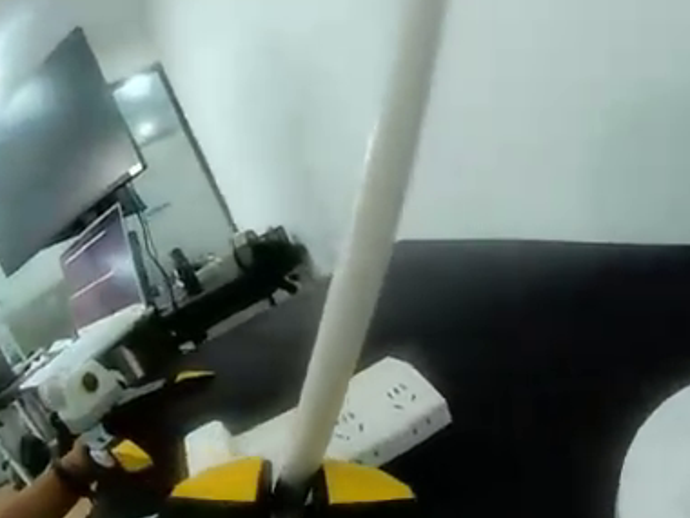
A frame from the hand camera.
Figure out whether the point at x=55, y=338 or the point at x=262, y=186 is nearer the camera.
point at x=262, y=186

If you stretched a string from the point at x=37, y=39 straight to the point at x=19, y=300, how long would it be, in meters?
2.04

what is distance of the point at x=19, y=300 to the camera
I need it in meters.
2.25

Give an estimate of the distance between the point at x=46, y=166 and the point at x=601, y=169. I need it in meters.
1.03

